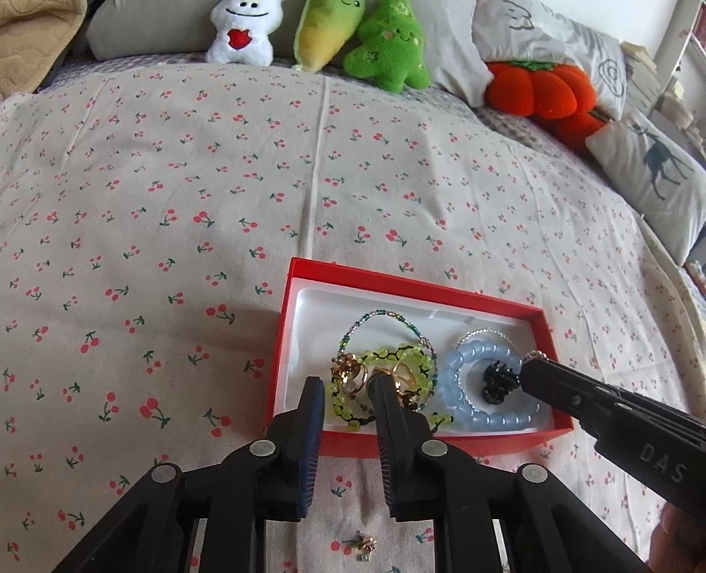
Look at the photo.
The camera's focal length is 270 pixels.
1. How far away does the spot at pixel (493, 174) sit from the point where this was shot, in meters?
0.374 m
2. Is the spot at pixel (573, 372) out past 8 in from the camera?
no
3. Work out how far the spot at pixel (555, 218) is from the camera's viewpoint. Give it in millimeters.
386 mm
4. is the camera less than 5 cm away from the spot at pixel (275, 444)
no
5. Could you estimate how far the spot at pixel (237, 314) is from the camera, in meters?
0.199 m
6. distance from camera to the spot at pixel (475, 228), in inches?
12.8 in
